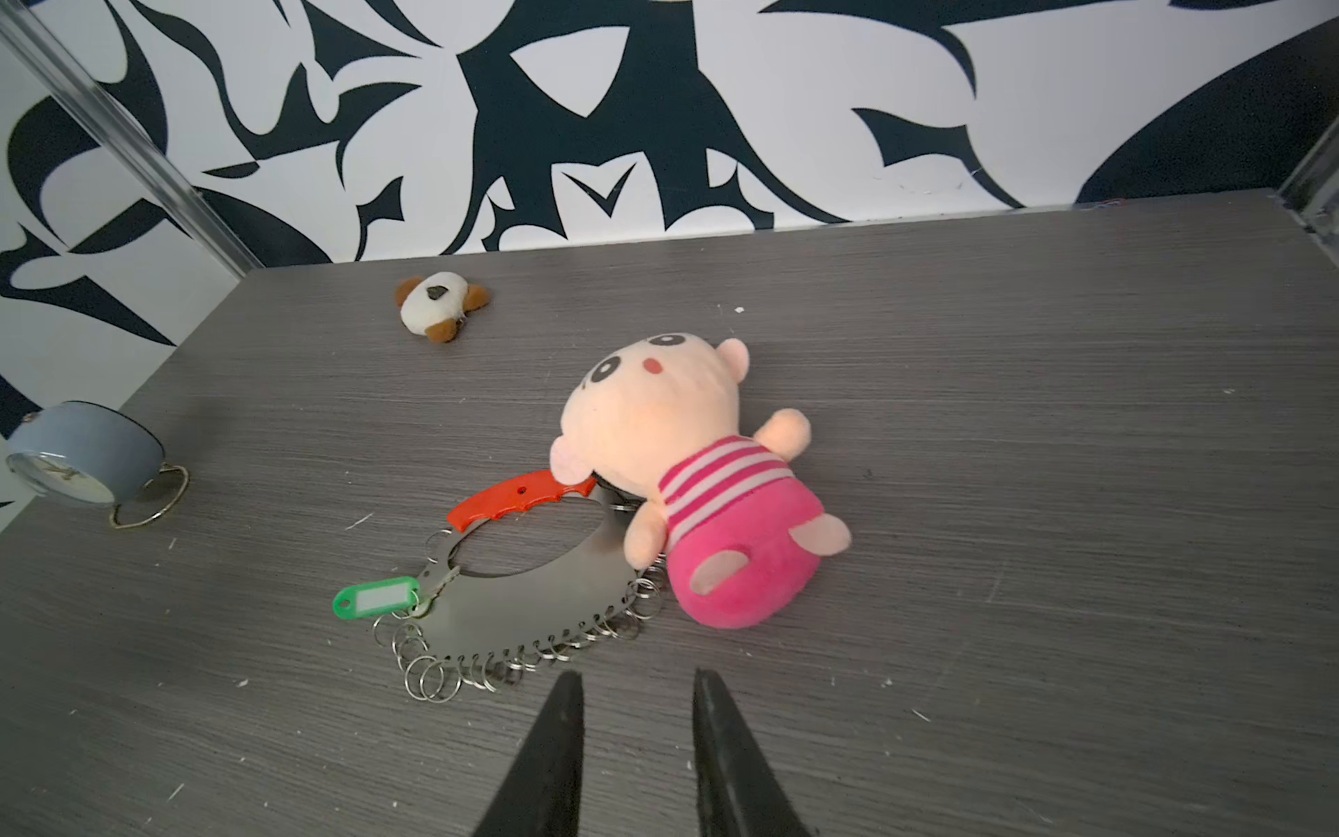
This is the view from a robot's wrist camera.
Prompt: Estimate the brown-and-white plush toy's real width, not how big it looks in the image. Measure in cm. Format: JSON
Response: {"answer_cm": 7.4}

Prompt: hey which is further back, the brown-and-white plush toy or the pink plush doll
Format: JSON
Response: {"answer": "brown-and-white plush toy"}

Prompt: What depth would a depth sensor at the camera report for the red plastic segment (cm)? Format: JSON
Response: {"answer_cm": 35.4}

